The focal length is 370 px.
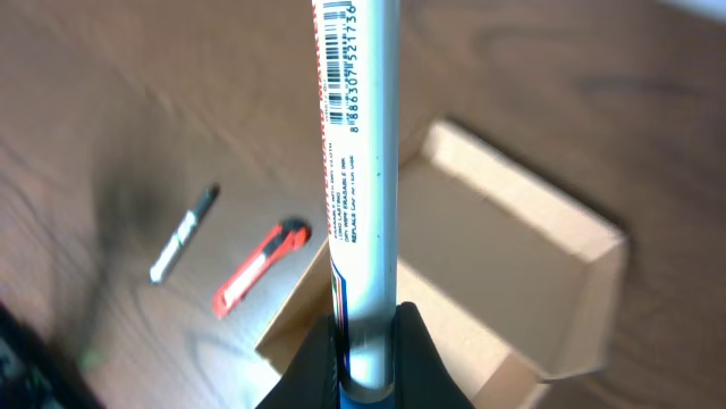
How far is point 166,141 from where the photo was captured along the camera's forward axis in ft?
1.57

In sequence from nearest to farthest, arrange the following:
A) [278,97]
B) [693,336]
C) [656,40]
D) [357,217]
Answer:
[357,217] < [693,336] < [656,40] < [278,97]

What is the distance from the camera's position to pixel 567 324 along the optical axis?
0.28m

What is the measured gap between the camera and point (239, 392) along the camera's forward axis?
1.394 ft

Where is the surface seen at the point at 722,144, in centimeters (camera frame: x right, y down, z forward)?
(31.5, -5.1, 31.8)

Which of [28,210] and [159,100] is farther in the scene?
[28,210]

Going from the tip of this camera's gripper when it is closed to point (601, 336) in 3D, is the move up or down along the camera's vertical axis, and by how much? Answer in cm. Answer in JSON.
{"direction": "down", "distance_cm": 5.7}

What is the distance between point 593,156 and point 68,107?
679 millimetres

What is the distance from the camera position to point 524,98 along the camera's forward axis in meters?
0.36

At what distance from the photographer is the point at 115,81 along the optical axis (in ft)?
1.68

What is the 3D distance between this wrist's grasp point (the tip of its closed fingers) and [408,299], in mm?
297

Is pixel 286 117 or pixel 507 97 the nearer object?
pixel 507 97

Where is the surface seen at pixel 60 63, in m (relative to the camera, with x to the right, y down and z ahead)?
(-0.446, -0.208, 0.543)

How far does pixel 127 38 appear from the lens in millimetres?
512

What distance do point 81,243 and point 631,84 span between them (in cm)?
68.2

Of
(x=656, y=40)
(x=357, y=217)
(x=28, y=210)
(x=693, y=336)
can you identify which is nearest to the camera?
(x=357, y=217)

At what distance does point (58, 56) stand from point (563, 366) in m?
0.74

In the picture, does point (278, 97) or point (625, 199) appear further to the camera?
point (278, 97)

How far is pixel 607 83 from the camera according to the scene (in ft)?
1.13

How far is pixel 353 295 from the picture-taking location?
2.98 inches

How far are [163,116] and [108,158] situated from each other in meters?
0.10

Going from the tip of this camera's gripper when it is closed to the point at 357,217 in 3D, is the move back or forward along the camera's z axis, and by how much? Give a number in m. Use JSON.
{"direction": "back", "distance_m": 0.025}

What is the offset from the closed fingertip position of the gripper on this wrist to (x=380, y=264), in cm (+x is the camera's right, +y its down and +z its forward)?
(0.4, -2.3, -2.1)

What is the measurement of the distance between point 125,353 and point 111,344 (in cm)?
2.5

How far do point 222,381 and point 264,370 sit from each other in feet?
0.19

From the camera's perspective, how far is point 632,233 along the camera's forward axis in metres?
0.33

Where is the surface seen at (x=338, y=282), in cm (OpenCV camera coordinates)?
(-0.4, 1.6, 7.7)
